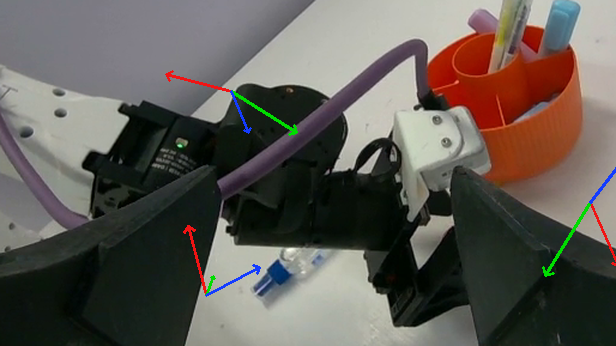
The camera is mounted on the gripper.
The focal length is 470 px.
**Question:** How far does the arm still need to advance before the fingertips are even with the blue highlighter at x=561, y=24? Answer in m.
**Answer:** About 0.238 m

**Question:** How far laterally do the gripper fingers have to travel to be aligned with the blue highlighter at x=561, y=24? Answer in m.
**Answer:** Right by 0.183 m

